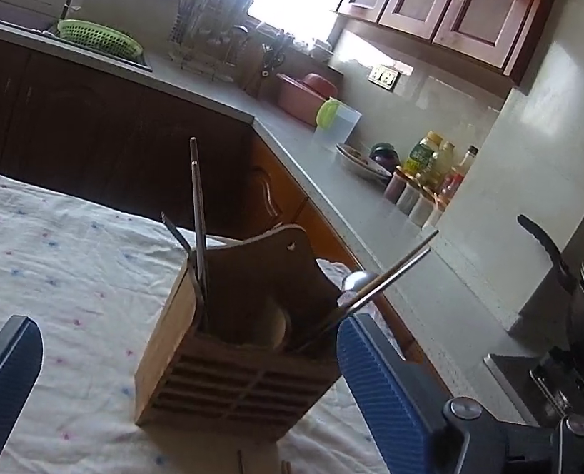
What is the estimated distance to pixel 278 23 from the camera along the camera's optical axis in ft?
6.550

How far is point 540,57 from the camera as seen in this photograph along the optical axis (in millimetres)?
943

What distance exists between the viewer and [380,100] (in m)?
1.854

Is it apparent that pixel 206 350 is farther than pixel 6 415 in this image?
Yes

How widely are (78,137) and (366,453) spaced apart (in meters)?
1.192

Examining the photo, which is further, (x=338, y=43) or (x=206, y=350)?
(x=338, y=43)

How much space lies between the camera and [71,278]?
416 mm

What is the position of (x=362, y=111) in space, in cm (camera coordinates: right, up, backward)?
(33.5, 55.6, -194.1)

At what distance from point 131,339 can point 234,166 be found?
1.114 m

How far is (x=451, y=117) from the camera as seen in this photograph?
1.498 metres

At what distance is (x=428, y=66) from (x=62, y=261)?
5.269ft

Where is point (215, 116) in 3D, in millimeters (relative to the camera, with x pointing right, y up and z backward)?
(-237, 382, -1353)

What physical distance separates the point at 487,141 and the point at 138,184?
1076 mm

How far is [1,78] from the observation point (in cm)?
100.4

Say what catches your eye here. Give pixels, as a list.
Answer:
- chopstick [199,213]
- wooden holder [240,342]
- spoon [355,283]

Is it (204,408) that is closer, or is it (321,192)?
(204,408)

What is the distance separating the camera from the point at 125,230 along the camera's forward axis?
0.540 metres

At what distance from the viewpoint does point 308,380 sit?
35.1 cm
